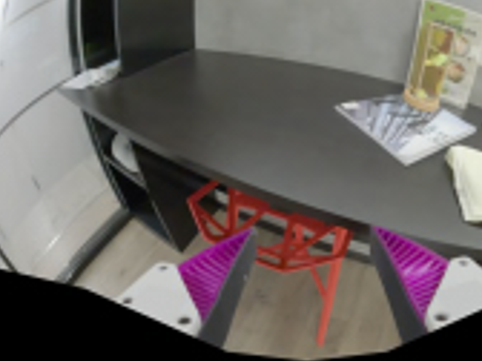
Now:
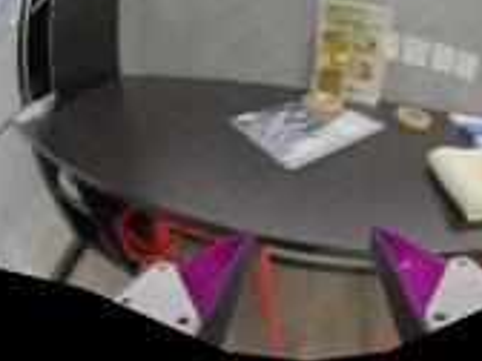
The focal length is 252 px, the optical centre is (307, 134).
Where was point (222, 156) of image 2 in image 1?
[335, 144]
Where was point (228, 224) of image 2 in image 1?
[356, 217]
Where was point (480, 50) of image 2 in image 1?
out of view
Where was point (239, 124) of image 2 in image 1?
[346, 112]
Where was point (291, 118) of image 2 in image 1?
[395, 112]
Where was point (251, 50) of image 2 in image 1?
[346, 38]
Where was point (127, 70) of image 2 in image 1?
[203, 44]
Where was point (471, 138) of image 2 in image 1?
out of view
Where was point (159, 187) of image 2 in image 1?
[271, 172]
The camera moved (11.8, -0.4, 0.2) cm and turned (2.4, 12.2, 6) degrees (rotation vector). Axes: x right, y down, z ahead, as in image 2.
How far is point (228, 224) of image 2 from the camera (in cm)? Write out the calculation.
Same point in image 1: (356, 217)
Lens distortion: too large to triangulate
Depth by eye ≈ 31.8 cm
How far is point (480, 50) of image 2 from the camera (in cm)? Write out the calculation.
Same point in image 1: out of view, so can't triangulate
Depth by eye ≈ 69.2 cm
